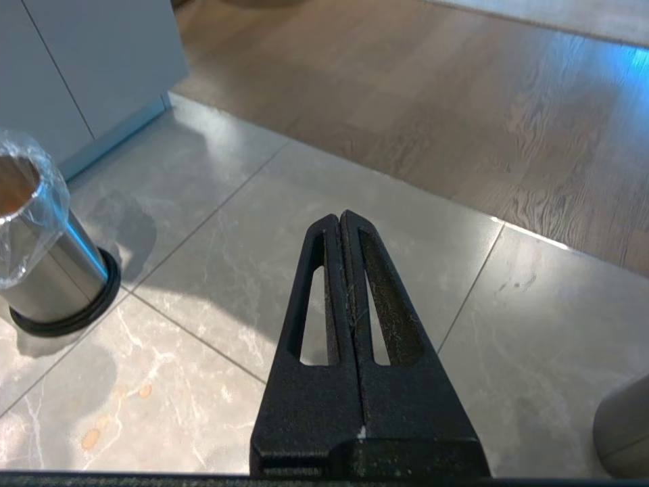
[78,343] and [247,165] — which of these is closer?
[78,343]

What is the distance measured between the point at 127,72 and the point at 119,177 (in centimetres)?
26.2

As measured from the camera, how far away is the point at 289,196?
41.63 inches

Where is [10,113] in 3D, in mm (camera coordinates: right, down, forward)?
(-652, -270, 866)

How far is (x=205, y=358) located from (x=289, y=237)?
323 millimetres

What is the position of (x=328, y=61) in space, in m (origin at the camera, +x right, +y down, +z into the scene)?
(0.010, -0.599, 1.438)

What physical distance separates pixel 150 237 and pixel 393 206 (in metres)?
0.572

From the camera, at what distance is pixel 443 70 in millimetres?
1391

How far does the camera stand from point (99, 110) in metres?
1.034

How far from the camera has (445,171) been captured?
1112mm

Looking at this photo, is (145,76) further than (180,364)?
Yes

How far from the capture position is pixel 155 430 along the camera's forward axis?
72.4 centimetres

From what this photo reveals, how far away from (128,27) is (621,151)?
126.8cm

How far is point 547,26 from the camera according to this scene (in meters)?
1.545

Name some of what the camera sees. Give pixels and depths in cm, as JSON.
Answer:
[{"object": "trash bin", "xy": [0, 234], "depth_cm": 64.1}]

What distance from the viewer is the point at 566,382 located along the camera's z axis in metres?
0.768

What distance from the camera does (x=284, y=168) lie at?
3.672 feet

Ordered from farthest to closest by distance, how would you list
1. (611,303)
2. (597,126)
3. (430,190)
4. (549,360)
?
(597,126) > (430,190) > (611,303) > (549,360)
